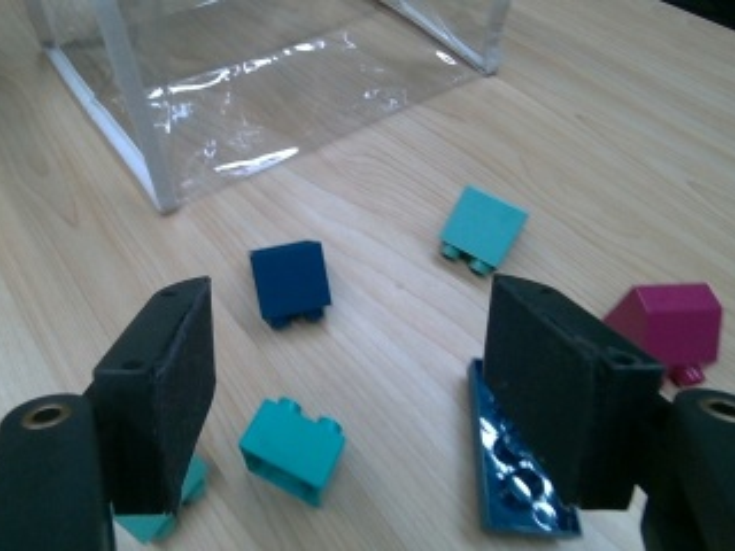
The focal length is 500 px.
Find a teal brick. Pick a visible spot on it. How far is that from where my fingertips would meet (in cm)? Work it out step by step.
Where the fingertips would meet: at (346, 304), depth ~ 11.2 cm
Teal brick: at (290, 448), depth ~ 16.5 cm
Ahead = object depth - fingertip depth = 16.5 - 11.2 = 5.3 cm
Right of the fingertips ~ -1.4 cm
Down from the fingertips ~ 5.1 cm
Straight-line distance = sqrt(ahead**2 + right**2 + down**2) = sqrt(5.3**2 + (-1.4)**2 + 5.1**2) = 7.5 cm
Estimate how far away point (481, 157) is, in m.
0.29
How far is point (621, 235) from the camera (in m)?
0.26
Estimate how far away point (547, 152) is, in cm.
29.6
